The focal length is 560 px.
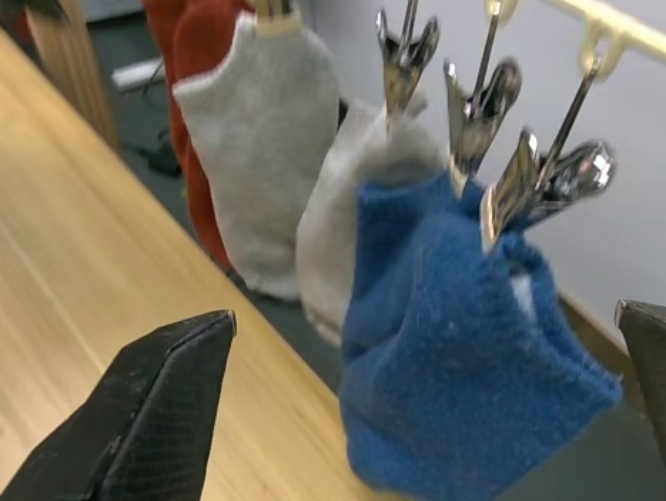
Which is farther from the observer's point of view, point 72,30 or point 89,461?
point 72,30

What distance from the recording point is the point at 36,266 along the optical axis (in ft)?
1.43

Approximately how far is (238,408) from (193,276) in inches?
4.37

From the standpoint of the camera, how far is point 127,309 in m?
0.41

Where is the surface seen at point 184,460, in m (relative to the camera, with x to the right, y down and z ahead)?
(-0.021, 0.030, 0.081)

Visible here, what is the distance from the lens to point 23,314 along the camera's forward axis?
40.9 centimetres

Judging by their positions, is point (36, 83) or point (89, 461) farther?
point (36, 83)

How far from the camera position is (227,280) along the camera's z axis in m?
0.42

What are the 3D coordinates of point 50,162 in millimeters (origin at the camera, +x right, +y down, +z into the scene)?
(-248, -78, 510)

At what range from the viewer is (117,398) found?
71 millimetres

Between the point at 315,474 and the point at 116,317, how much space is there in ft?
0.60

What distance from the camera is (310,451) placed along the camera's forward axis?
0.35 m

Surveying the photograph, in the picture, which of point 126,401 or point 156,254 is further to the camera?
point 156,254

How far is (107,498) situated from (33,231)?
451mm

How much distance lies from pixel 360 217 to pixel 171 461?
0.609 ft

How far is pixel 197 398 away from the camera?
8.8 centimetres

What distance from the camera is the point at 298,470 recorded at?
0.35 metres

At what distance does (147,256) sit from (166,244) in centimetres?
1.6

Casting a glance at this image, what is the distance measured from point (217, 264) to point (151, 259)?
5.2 cm

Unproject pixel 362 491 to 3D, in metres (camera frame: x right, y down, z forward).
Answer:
(0.019, 0.149, 0.338)

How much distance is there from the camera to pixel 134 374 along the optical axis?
7.5 centimetres
